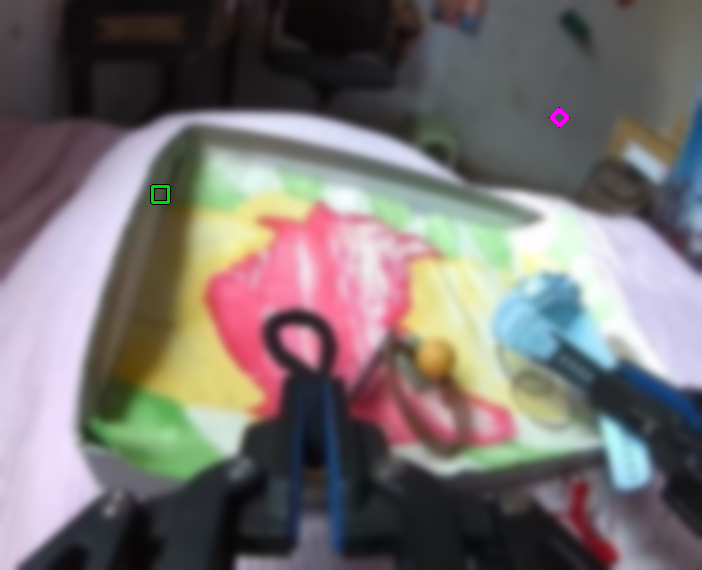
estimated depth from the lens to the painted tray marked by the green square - 21.1 cm
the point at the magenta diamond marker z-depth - 216.1 cm
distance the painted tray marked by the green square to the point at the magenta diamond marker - 261.7 cm
